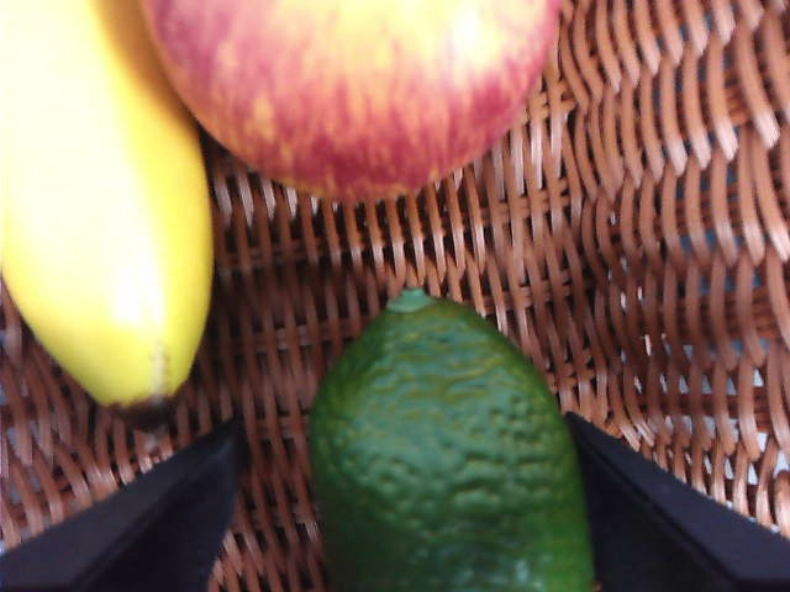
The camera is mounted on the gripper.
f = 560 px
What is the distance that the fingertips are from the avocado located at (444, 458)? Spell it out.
three centimetres
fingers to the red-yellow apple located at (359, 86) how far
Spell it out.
seven centimetres
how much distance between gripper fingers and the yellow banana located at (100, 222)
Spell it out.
seven centimetres
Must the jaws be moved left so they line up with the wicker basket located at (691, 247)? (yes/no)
no
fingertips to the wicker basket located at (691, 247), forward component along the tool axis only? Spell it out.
one centimetre
